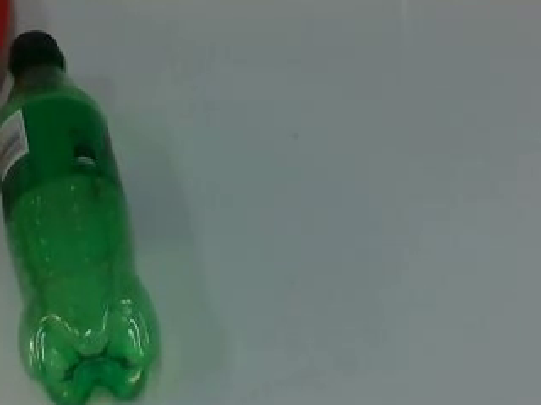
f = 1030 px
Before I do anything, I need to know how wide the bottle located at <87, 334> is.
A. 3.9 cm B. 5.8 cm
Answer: B. 5.8 cm
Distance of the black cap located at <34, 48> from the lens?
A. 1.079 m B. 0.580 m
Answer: B. 0.580 m
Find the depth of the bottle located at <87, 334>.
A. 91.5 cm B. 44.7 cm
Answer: B. 44.7 cm
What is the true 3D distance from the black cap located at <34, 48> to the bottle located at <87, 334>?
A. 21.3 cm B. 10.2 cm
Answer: A. 21.3 cm
